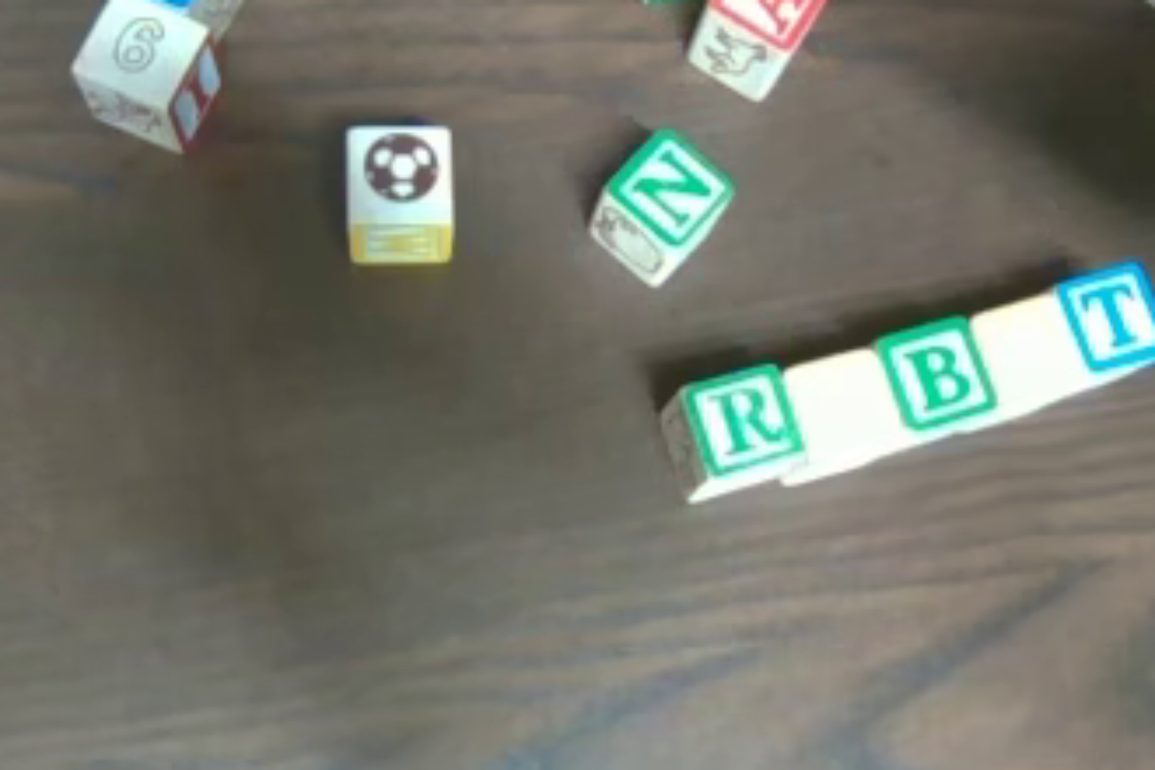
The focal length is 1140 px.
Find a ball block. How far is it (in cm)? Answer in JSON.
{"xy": [145, 68], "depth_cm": 32.3}
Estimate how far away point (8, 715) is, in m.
0.315
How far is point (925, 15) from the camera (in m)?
0.387
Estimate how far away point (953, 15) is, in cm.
38.8
